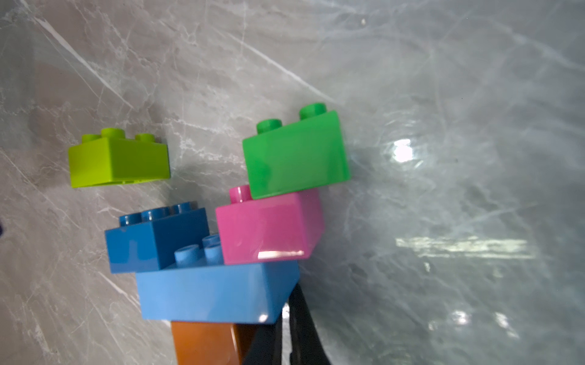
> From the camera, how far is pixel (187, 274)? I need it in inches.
3.0 in, roughly.
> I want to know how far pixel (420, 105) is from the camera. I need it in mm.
Pixel (420, 105) sits about 78 mm away.
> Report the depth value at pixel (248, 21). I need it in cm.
Estimated at 10.1 cm.
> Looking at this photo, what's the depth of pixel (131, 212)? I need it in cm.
13.5 cm, roughly.
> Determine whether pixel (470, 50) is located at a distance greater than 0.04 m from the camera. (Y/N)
Y
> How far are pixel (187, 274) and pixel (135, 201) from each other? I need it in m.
0.085 m or so.
